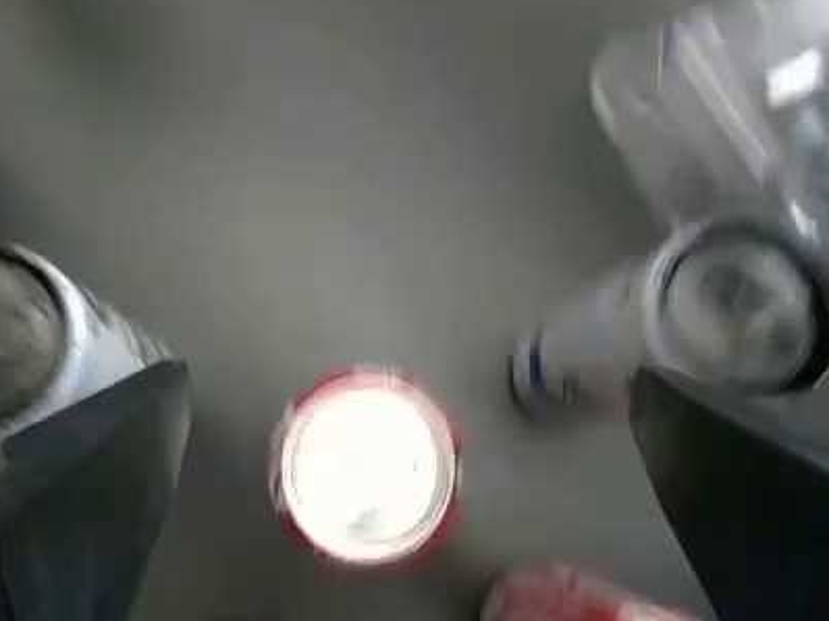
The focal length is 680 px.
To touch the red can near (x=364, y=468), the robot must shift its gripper 6 mm left, 81 mm down and 83 mm forward.
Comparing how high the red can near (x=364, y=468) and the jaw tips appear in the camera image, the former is lower.
